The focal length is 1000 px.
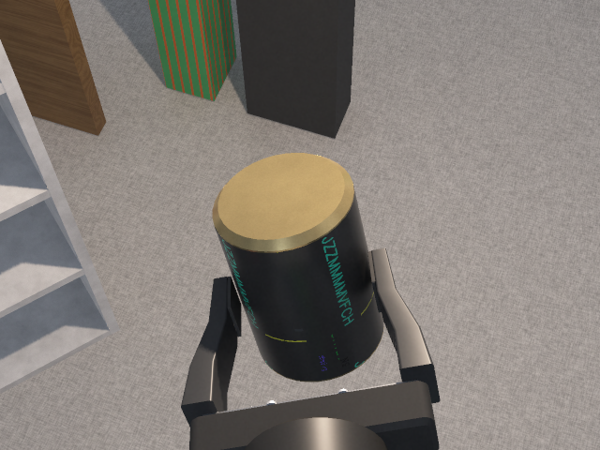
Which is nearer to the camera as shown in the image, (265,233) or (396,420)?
(396,420)

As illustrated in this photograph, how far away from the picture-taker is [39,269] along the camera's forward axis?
5.192 ft

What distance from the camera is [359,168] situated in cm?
197.1

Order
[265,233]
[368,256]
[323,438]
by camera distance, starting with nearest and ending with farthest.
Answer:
[323,438] < [265,233] < [368,256]

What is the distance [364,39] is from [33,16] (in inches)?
28.31

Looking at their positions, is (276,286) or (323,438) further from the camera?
(276,286)

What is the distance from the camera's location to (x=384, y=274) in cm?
51.3

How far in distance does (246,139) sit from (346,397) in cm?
157.8

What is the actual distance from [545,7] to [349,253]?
1807mm

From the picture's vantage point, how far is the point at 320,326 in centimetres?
52.2

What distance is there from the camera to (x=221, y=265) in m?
1.867

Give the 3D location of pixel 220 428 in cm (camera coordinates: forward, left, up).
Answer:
(45.9, 3.6, -9.3)

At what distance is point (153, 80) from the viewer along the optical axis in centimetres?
208.8

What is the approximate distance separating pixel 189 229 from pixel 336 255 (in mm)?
1427

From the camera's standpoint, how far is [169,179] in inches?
77.33

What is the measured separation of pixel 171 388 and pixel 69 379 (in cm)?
18.0

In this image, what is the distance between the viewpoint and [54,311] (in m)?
1.805

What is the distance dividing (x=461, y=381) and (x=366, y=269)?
4.156 feet

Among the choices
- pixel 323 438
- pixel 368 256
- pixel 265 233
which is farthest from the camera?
pixel 368 256

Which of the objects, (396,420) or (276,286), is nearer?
(396,420)

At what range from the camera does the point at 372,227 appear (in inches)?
74.94

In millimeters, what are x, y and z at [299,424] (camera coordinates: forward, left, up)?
(428, 0, -85)

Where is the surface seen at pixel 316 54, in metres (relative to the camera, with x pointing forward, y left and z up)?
(1.799, -0.029, 0.305)
